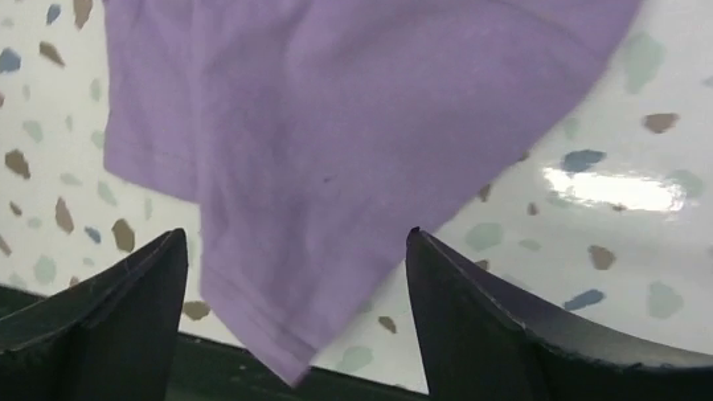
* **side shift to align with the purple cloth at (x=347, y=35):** right: 2.1 centimetres
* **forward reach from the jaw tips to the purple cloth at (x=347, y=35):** 10.3 centimetres
